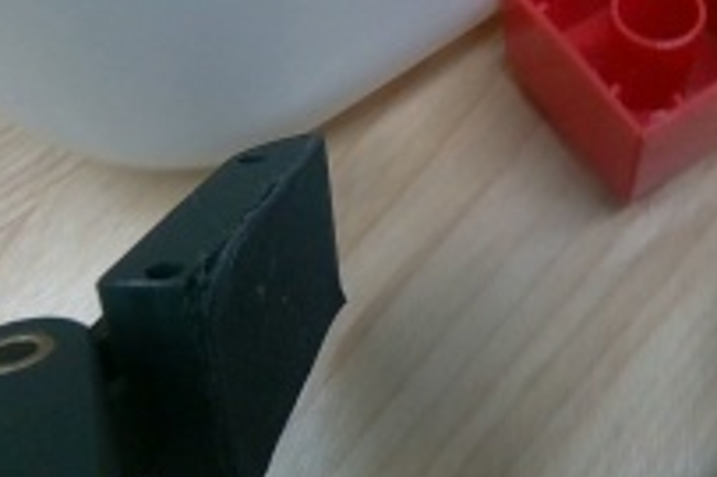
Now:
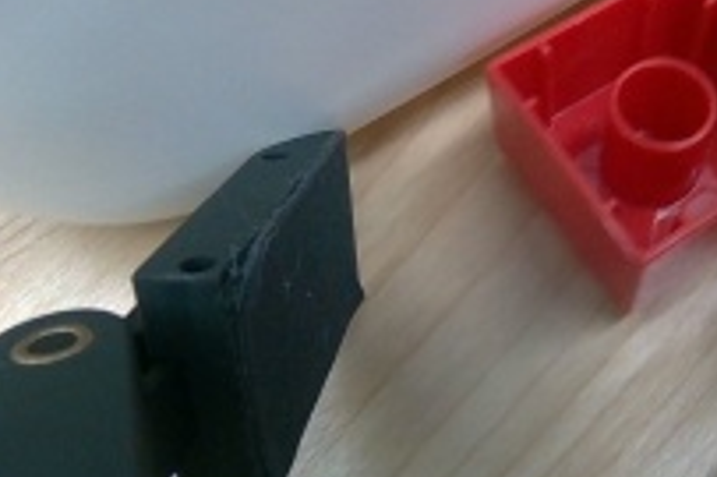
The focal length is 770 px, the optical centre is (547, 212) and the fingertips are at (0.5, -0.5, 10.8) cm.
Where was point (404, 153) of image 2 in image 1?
[425, 91]
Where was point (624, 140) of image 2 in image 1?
[624, 39]
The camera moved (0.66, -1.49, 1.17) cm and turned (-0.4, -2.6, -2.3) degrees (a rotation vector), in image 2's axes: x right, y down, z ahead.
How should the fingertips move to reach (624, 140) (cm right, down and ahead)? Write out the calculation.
Match in image 1: (624, 39)
Lens distortion: small
Without the rotation = (624, 39) rotated by (0.4, 2.6, 2.3) degrees = (667, 36)
Shift in y = 36 − 140 = -104 px
Pixels from centre = 36 − 212 = -176 px
Depth = (focal length × move down − pixels from centre × move ahead) / shift = (770 × (-1.49) − (-176) × 1.17) / (-104) = (-1147.3 − (-205.92)) / (-104) = -941.38 / (-104) = 9.1 cm
Right of the camera = (x − centre x) × depth / focal length = (624 − 547) × 9.1 / 770 = 0.9 cm
Down from the camera = (y − centre y) × depth / focal length = (140 − 212) × 9.1 / 770 = -0.9 cm
Offset = (right, down, depth) − fingertips = (0.9, -0.9, 9.1) − (0.5, -0.5, 10.8) = (0.4, -0.4, -1.7) cm
Between the fingers? yes
